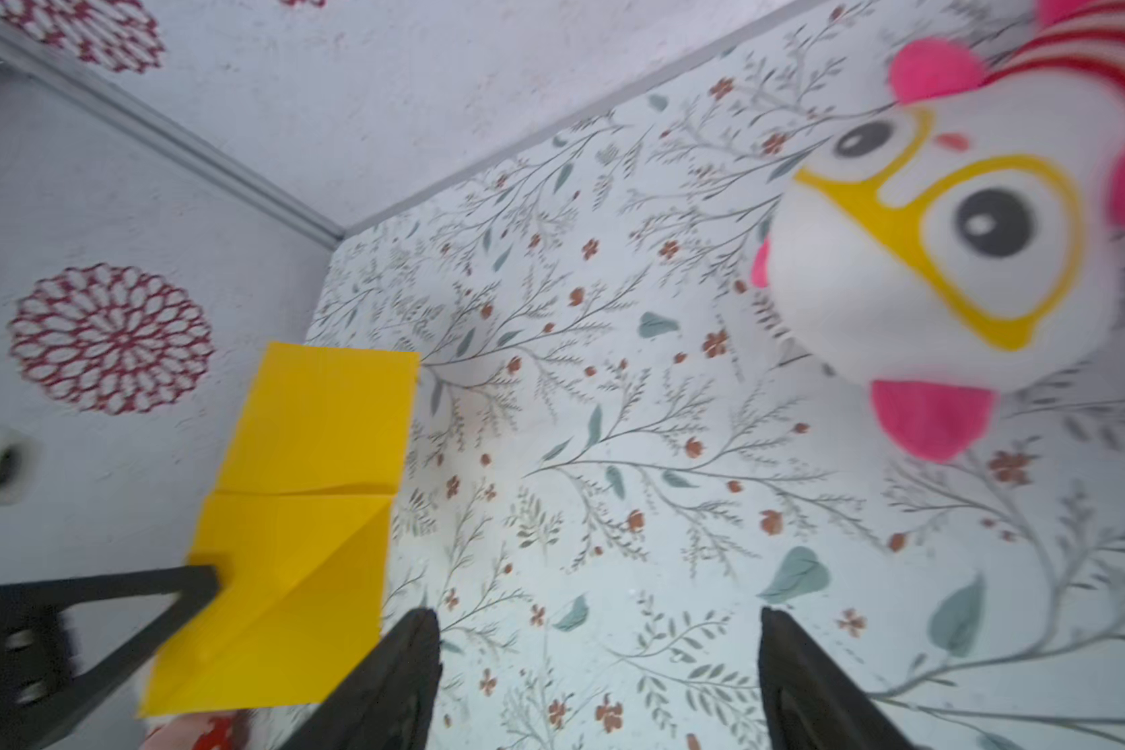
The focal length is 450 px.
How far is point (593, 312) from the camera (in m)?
0.34
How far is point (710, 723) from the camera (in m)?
0.21
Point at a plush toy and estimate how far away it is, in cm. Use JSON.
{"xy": [936, 267], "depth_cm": 14.6}
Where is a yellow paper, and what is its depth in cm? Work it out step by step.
Location: (290, 536)
Opposite edges: (203, 511), (384, 567)
Apparent size = √((384 - 203)² + (567 - 511)²) = 189 px
True size ≈ 10.0 cm
Depth = focal length · true size / apparent size = 450 · 10.0 / 189 = 23.8 cm
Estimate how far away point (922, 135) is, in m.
0.16
